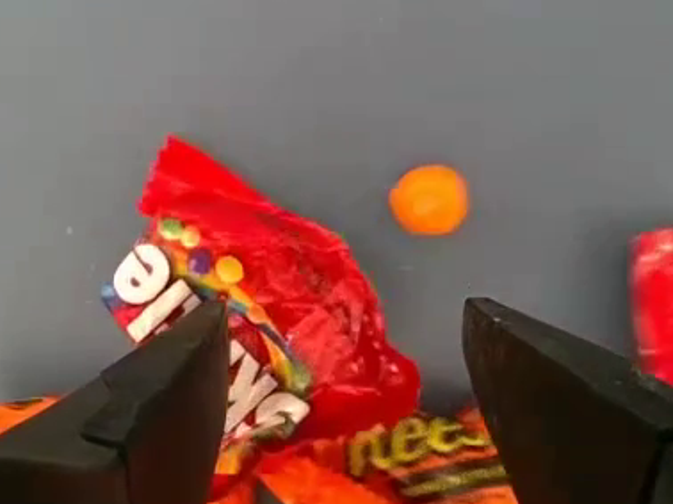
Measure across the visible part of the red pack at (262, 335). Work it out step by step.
Real size ~ 6.7 cm
Edges: (156, 159), (322, 435)
Apparent size = sqrt((322 - 156)**2 + (435 - 159)**2) = 322 px
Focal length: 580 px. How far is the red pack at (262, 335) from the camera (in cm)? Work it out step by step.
Depth = focal length * real size / apparent size = 580 * 6.7 / 322 = 12.1 cm
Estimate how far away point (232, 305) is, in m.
0.112
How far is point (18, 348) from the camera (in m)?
0.141
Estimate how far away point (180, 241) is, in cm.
11.3
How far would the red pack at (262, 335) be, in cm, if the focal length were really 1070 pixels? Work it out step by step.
Depth = focal length * real size / apparent size = 1070 * 6.7 / 322 = 22.3 cm
